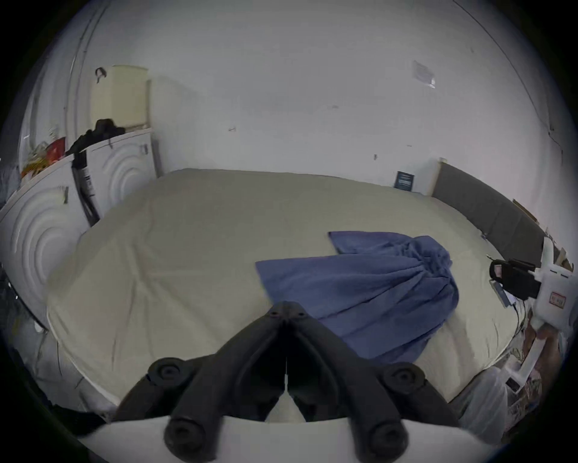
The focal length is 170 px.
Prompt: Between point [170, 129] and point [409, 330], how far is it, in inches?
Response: 62.3in

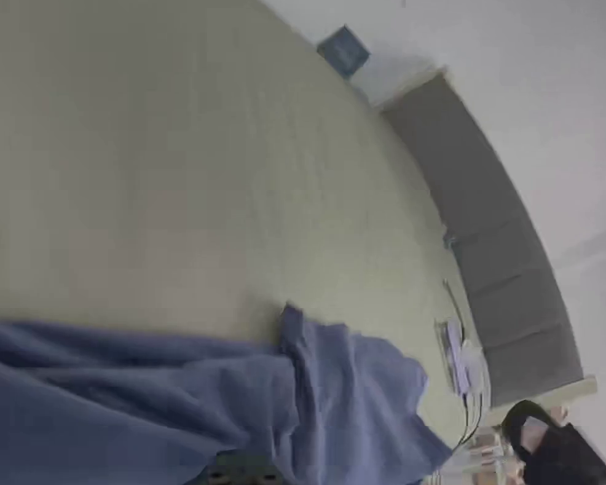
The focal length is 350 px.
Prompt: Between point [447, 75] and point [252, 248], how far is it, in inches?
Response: 52.6in

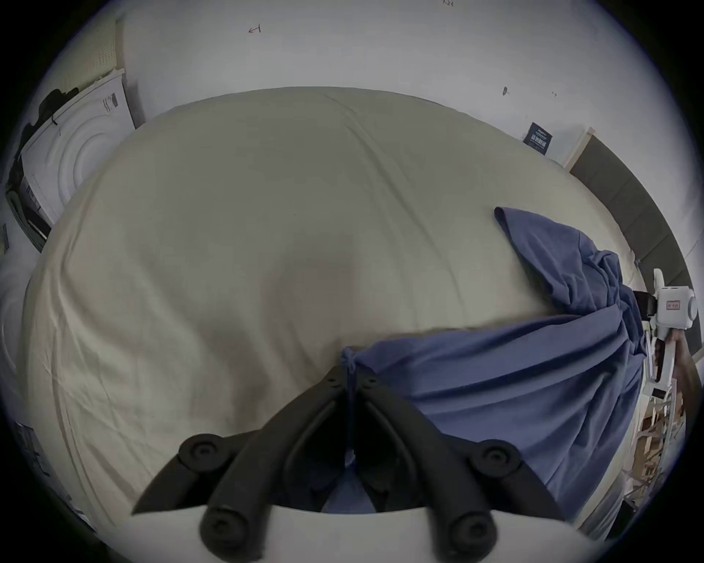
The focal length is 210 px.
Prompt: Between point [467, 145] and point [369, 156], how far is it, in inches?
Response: 9.2in

